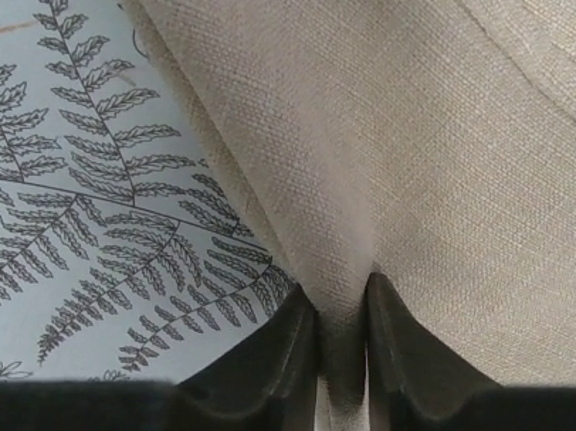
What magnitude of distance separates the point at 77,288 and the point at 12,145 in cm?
3.9

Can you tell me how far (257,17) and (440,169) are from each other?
5.6cm

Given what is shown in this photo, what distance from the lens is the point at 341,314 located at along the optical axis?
0.430 ft

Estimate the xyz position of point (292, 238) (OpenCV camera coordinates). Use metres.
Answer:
(0.001, 0.005, 0.126)

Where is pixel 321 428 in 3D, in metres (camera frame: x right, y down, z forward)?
(0.010, 0.065, 0.169)

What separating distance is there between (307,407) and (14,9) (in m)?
0.099

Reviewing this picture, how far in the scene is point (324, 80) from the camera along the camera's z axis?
123mm

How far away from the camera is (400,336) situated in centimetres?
9.8

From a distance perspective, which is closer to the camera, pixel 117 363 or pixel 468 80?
pixel 468 80

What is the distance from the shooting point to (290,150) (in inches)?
4.65

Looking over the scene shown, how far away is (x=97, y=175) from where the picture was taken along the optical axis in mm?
136

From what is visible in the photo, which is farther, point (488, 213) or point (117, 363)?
point (117, 363)

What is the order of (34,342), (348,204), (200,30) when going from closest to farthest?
(200,30), (348,204), (34,342)

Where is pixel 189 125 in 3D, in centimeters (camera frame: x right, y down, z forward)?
(-2.2, -2.1, 13.1)

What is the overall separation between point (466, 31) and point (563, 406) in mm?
103

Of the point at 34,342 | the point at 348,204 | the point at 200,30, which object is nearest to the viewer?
the point at 200,30

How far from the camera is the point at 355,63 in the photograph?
0.123m

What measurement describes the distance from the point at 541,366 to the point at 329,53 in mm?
113

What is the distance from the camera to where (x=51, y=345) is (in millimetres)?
155

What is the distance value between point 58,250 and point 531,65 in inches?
4.78

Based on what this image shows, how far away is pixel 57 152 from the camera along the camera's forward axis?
133 mm

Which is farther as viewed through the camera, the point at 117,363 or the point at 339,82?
the point at 117,363

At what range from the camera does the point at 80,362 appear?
158mm
